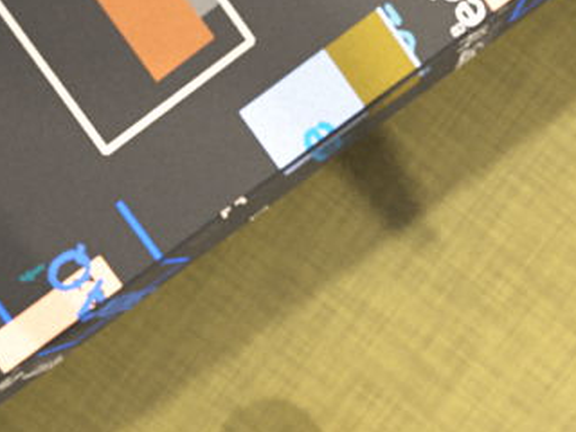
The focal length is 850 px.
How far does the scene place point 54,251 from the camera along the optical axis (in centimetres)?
16.9

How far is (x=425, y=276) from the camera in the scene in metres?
0.194

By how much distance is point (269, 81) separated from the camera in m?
0.165

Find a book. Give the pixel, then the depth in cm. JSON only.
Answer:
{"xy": [80, 72], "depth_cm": 17.0}

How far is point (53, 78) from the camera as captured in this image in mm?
170

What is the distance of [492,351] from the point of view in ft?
0.629

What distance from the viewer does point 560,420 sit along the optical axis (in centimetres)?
18.9

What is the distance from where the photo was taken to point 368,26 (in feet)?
0.536

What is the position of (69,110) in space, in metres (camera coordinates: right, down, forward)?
(-0.042, -0.020, 0.170)

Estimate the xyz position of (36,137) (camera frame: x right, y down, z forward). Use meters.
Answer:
(-0.048, -0.015, 0.170)

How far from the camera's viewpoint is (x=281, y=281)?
0.649ft
